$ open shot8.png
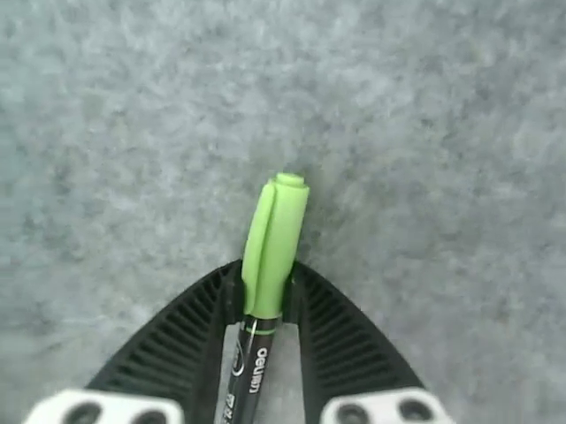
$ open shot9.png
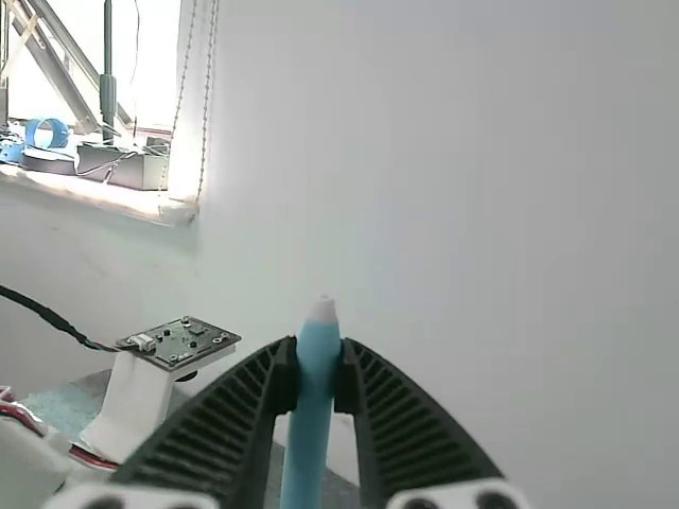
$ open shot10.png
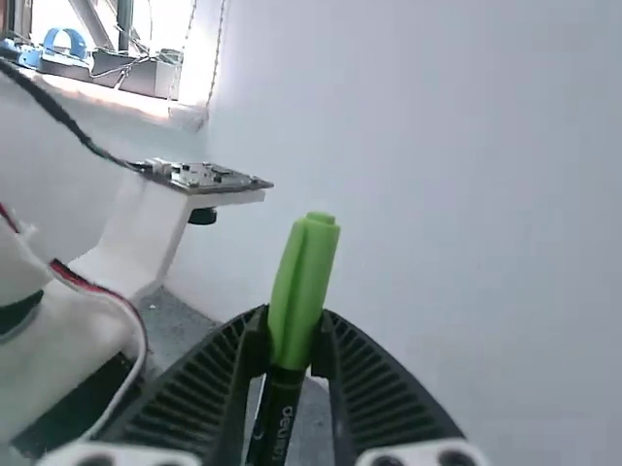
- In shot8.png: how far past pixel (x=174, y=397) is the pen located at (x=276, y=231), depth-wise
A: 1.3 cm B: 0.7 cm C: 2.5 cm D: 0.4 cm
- C
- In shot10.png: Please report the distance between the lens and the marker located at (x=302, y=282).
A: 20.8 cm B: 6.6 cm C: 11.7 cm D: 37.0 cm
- C
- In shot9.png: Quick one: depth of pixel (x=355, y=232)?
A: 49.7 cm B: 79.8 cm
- A
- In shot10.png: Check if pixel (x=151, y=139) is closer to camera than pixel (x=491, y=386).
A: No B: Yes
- A
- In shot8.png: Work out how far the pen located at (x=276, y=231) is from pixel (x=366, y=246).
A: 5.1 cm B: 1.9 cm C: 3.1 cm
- C
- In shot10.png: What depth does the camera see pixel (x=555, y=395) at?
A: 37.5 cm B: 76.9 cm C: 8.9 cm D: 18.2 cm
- A
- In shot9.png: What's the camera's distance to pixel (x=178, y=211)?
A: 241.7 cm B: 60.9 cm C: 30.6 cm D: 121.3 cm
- B
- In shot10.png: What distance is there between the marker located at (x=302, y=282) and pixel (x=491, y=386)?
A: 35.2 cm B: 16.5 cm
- A
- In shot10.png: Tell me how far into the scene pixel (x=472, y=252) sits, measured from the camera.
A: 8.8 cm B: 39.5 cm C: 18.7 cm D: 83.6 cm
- B
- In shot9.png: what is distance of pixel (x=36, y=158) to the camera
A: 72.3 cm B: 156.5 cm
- A
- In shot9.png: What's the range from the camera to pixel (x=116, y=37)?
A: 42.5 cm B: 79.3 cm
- B
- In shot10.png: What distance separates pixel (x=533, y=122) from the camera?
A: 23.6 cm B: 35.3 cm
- B
